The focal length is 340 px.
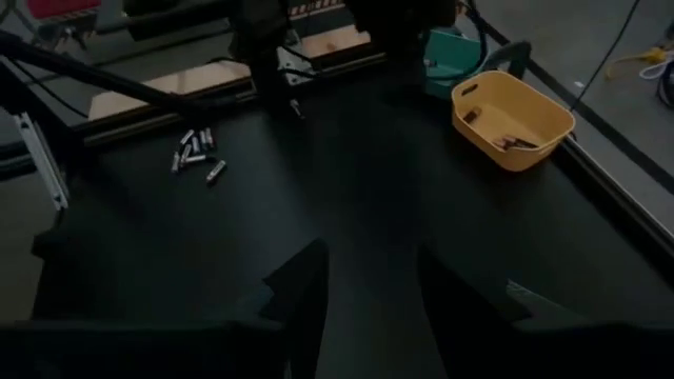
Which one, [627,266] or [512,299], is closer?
[512,299]

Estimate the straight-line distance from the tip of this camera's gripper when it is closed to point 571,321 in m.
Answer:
0.059

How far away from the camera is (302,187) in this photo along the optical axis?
502mm

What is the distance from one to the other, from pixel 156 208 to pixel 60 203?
16.6 centimetres

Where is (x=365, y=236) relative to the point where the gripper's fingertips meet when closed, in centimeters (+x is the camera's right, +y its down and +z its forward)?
(2.4, 4.2, 33.6)

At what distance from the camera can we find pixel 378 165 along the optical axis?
20.20 inches

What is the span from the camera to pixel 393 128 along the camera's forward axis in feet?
1.823

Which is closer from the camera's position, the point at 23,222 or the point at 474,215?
the point at 474,215

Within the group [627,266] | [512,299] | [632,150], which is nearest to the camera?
[512,299]

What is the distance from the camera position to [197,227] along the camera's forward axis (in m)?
0.479

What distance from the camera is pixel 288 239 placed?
1.489ft

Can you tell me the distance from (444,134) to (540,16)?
91.40 inches

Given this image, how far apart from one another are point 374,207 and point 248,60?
1.069 feet

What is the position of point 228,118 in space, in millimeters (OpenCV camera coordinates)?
(-201, -130, 615)

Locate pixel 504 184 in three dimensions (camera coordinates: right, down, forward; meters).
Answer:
(0.229, -0.007, 0.470)

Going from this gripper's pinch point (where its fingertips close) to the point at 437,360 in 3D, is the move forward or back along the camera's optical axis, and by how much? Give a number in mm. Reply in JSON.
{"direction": "forward", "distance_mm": 242}

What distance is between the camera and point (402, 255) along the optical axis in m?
0.424

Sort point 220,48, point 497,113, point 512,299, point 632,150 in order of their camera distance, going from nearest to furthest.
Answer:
point 512,299 < point 497,113 < point 632,150 < point 220,48

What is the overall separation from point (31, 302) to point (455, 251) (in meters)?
0.548

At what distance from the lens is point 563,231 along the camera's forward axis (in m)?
0.420

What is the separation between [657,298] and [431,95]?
1.336 feet

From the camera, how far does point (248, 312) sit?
0.200 feet

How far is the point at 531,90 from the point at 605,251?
0.242m

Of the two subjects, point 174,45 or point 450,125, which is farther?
point 174,45

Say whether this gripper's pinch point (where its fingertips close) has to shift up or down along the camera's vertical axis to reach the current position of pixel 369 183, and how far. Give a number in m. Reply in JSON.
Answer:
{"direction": "up", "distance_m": 0.028}

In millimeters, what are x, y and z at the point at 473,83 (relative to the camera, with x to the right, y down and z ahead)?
(205, -163, 521)

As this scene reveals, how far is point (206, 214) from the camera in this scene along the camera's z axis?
0.492 m
